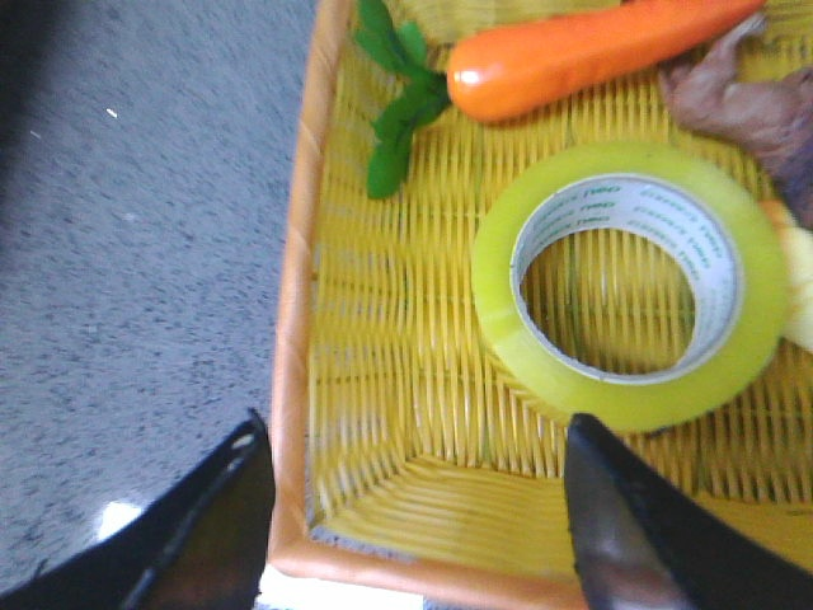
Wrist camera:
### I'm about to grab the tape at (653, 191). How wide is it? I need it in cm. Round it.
11 cm

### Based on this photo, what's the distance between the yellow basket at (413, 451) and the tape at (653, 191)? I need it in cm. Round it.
15 cm

